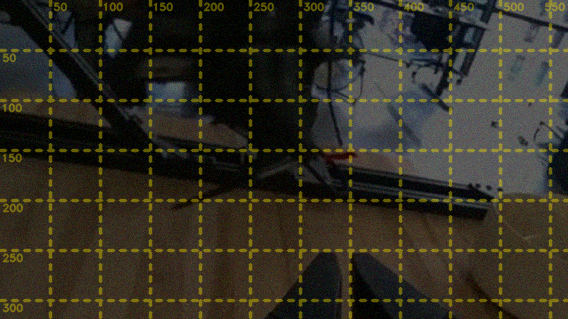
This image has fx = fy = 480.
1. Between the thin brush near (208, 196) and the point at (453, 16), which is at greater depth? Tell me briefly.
Farther: the point at (453, 16)
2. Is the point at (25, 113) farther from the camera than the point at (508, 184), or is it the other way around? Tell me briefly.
the point at (508, 184)
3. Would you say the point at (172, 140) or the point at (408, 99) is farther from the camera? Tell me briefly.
The point at (408, 99) is further.
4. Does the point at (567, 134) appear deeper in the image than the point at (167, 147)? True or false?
true
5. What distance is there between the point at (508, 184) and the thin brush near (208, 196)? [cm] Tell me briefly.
Around 285 cm, point to point.
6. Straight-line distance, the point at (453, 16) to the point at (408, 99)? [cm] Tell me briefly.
81 cm or so.
